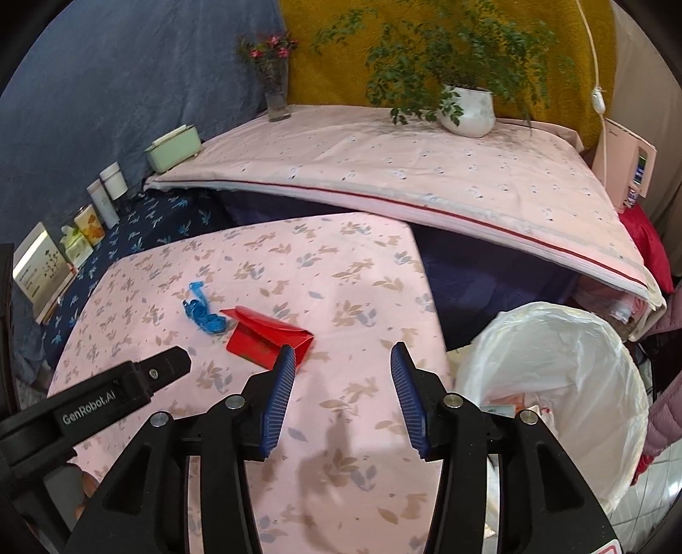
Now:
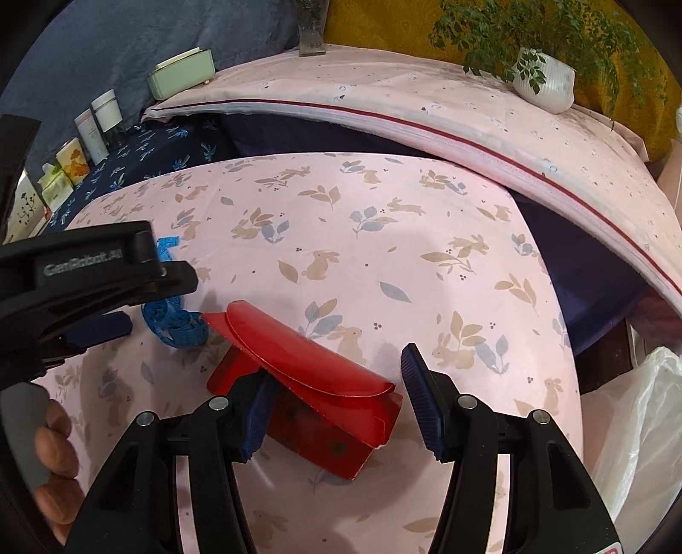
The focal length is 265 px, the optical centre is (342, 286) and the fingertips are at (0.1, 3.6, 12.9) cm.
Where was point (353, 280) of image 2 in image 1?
[296, 292]
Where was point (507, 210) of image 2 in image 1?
[398, 237]
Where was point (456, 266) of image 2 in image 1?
[351, 278]
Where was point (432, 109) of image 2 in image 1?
[349, 177]
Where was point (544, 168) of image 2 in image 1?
[426, 201]
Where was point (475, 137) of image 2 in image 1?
[375, 192]
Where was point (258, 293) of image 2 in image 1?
[250, 303]
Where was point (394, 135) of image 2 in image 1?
[326, 201]
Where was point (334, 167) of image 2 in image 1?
[289, 230]
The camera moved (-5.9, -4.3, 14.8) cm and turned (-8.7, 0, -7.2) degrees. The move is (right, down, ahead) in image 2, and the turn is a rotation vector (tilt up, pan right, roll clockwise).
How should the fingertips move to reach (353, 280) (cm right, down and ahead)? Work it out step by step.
In image 1: (296, 292)
Lens distortion: small
With the camera's turn undone = (296, 292) rotated by (8.7, 0, 7.2) degrees = (298, 246)
Shift in x = 298 - 353 = -55 px
Pixels from centre = 298 - 342 = -44 px
Depth = (focal length × move right - pixels from centre × move ahead) / shift = (265 × (-5.9) - (-44) × 14.8) / (-55) = (-1563.5 - (-651.2)) / (-55) = -912.3 / (-55) = 16.6 cm
Right of the camera = (x - centre x) × depth / focal length = (353 - 342) × 16.6 / 265 = 0.7 cm
Down from the camera = (y - centre y) × depth / focal length = (280 - 286) × 16.6 / 265 = -0.4 cm
Offset = (right, down, depth) - fingertips = (0.7, -0.4, 16.6) - (0.1, 3.6, 12.9) = (0.6, -4.0, 3.7) cm
Would closing now pinch that exact spot? no
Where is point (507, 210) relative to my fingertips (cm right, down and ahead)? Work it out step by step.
In image 1: (398, 237)
Lens distortion: too large to triangulate
Depth by eye ≈ 19.5 cm
Right of the camera ≈ 14.6 cm
Down from the camera ≈ -6.7 cm
Offset = (right, down, depth) - fingertips = (14.6, -6.7, 19.5) - (0.1, 3.6, 12.9) = (14.5, -10.3, 6.6) cm
Would closing now pinch that exact spot? no
